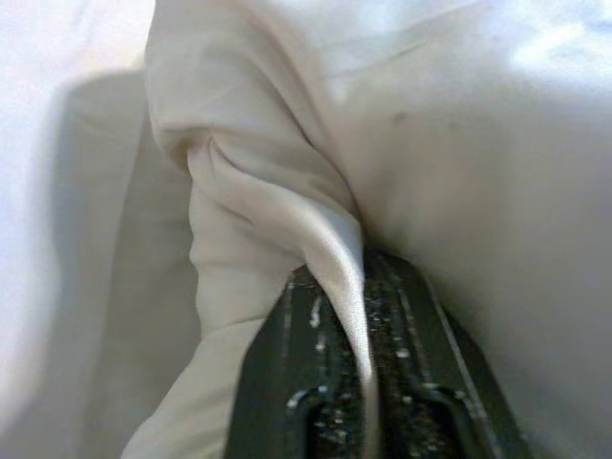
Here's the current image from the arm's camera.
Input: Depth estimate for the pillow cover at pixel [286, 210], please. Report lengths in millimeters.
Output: 80 mm.
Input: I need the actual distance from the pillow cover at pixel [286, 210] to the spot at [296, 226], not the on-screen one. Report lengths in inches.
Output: Around 0.2 in.
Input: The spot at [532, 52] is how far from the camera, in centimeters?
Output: It's roughly 6.6 cm from the lens.
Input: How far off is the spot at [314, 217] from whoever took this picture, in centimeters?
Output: It's 7.4 cm away.
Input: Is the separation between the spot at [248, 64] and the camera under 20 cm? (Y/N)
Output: Y
